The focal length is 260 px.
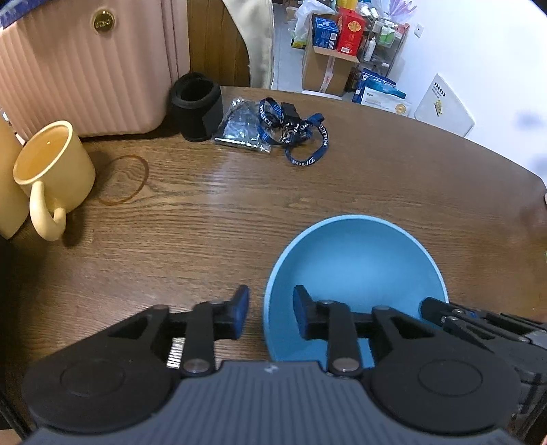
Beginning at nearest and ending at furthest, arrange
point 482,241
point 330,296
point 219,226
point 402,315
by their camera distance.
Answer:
point 402,315
point 330,296
point 219,226
point 482,241

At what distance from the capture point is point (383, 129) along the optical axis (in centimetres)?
37.6

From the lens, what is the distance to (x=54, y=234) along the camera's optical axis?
20.0 cm

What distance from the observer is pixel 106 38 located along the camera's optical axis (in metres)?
0.163

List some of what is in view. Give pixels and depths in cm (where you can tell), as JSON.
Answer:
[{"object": "blue lanyard", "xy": [297, 137], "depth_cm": 31.9}, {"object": "brown wooden table", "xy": [239, 212], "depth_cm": 27.4}, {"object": "blue bowl", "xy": [359, 267], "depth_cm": 21.4}, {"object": "black cup sleeve", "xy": [197, 106], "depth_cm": 26.4}, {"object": "pink suitcase", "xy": [85, 65], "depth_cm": 18.4}, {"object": "yellow mug", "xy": [51, 178]}]

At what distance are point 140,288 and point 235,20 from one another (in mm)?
477

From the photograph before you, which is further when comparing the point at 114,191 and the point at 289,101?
the point at 289,101

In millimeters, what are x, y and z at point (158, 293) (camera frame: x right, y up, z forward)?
(-111, -64, 224)

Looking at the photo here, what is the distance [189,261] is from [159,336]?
6.87 inches

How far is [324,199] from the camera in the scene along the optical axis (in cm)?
29.4

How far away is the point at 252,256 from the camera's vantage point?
25.2cm

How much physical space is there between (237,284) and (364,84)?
1650 mm

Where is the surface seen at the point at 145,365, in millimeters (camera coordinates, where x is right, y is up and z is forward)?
(-34, -36, 54)

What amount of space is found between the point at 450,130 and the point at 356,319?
132.5cm

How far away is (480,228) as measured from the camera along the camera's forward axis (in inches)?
12.19

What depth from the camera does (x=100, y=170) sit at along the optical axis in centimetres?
28.0

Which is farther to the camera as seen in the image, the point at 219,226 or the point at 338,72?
the point at 338,72

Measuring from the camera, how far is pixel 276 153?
0.320 meters
